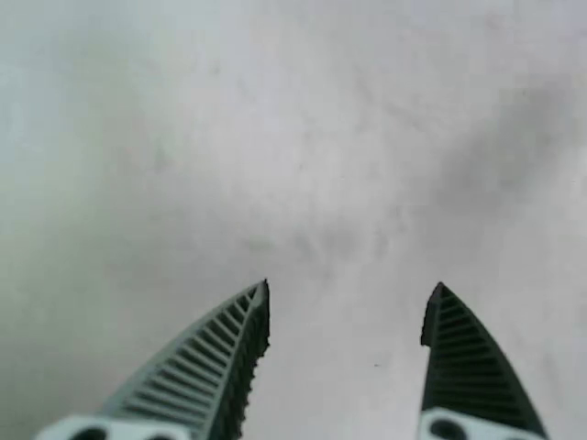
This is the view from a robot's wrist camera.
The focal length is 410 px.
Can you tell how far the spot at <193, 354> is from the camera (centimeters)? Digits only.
9.6
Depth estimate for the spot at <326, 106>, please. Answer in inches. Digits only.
6.5
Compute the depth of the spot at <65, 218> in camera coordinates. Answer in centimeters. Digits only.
17.1
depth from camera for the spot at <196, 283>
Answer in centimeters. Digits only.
16.5
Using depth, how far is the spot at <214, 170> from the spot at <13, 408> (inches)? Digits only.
5.0
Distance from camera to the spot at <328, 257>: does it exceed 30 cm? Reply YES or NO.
NO
